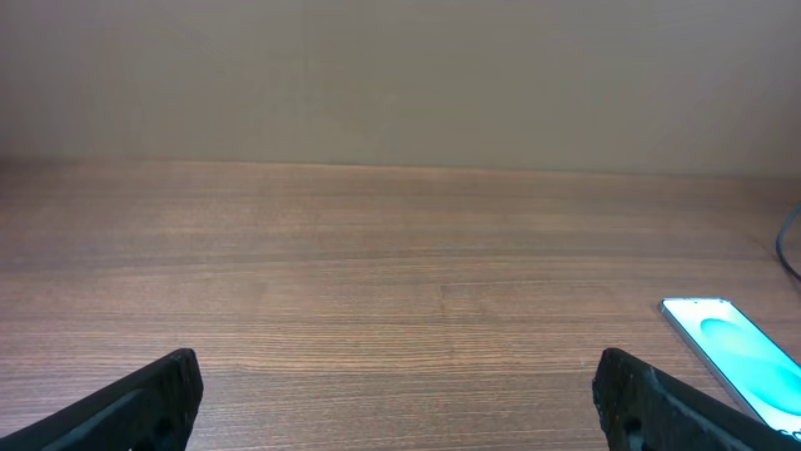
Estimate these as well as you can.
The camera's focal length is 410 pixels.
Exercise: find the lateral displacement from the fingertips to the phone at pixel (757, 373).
10.9 inches to the right

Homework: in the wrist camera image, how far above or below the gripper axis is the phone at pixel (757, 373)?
6.6 inches down

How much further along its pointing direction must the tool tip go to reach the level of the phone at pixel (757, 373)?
about 6.3 inches

